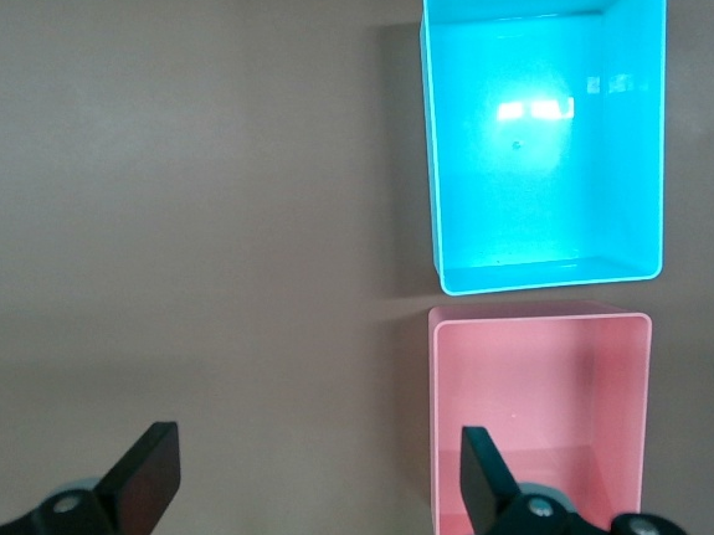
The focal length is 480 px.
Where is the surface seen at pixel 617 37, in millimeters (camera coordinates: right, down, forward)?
(301, -265, 546)

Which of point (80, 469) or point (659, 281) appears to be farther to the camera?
point (80, 469)

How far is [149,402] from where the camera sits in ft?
2.12

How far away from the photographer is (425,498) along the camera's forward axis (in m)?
0.67

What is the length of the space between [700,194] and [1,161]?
34.67 inches

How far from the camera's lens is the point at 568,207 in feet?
1.99

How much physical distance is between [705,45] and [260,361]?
678 millimetres

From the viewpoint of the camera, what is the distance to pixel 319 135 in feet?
1.94

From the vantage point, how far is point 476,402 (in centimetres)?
64.8

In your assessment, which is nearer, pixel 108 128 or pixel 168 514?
pixel 108 128

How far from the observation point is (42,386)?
641 mm

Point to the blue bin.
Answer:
(435, 148)

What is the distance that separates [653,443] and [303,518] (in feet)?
1.62

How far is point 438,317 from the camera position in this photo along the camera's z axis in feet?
1.88

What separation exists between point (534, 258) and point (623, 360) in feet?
0.53

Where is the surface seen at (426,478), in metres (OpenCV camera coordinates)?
(0.096, 0.291, 0.664)

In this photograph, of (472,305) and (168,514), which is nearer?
(472,305)

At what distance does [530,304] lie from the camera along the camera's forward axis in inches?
23.82
